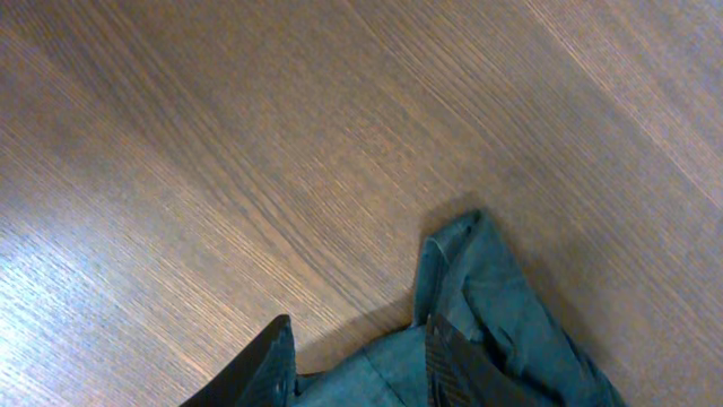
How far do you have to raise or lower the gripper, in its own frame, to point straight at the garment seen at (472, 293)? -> down by 9.9 centimeters
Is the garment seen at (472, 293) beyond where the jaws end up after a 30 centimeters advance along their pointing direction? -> no
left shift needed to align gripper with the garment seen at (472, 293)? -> no
